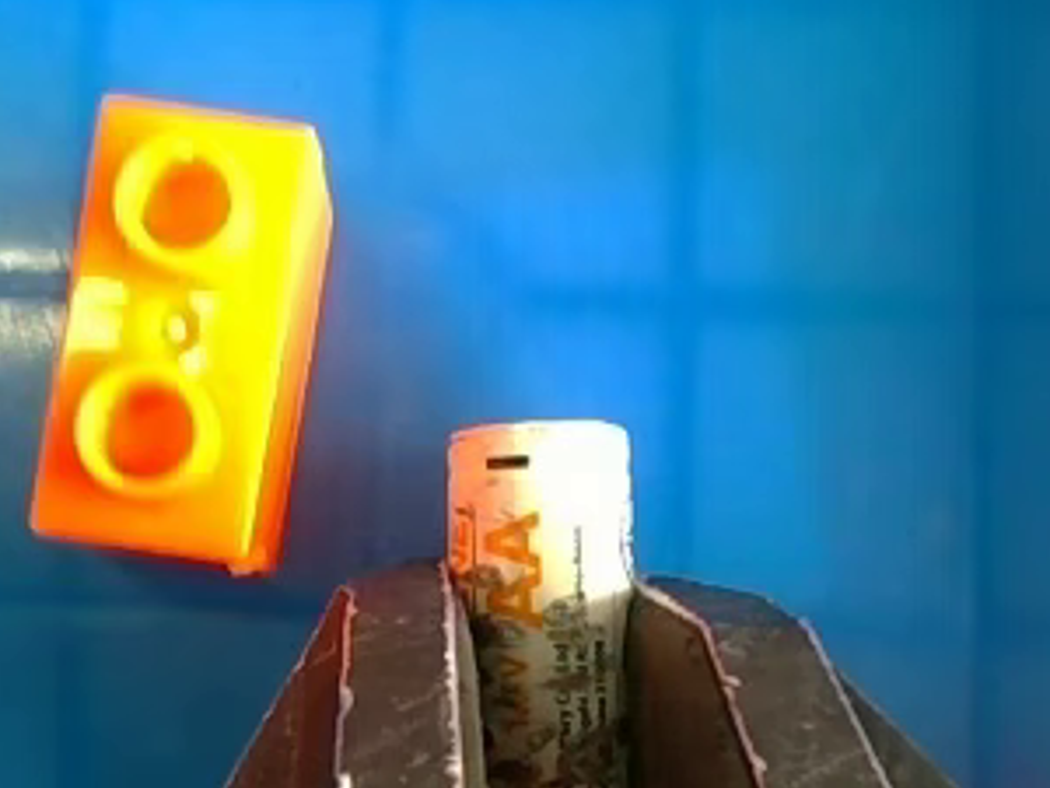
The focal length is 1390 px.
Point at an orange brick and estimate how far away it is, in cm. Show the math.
Location: (183, 365)
Endpoints: (151, 550), (226, 112)
Size in pixels = √((226 − 151)² + (550 − 112)²) = 444 px
Actual size ≈ 3.0 cm
Distance from the camera = focal length × actual size / size in pixels = 1390 × 3.0 / 444 = 9.4 cm
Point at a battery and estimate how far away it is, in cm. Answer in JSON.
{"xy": [540, 488], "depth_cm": 10.2}
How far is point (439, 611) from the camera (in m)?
0.097
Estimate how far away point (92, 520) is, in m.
0.091
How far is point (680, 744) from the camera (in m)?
0.091
